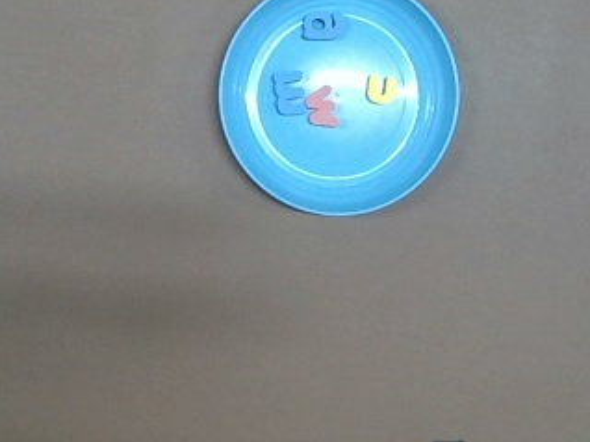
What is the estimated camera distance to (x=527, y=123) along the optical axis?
617 millimetres

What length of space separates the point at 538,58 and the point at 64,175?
41.7cm

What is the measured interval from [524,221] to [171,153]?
30.9cm

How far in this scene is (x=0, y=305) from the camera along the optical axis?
0.622 metres

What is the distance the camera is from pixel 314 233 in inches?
24.51

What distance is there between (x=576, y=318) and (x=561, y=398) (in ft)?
0.239

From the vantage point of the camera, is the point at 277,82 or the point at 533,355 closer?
the point at 277,82

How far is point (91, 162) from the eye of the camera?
1.998 ft

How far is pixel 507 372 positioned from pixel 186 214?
0.314 meters

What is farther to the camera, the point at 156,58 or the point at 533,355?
the point at 533,355

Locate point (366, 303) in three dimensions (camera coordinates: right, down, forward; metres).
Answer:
(0.062, 0.071, 0.632)

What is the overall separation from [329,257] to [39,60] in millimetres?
299

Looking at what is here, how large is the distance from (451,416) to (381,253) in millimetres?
160

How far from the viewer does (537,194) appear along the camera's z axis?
62.5 cm

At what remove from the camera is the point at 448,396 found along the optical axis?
645 millimetres

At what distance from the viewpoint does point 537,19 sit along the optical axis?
0.606 m

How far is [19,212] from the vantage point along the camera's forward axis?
612 mm

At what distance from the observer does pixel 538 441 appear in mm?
653

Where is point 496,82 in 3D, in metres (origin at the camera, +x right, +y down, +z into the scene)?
(0.171, -0.118, 0.611)

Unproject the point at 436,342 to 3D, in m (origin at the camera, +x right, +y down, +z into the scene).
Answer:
(0.124, 0.106, 0.638)
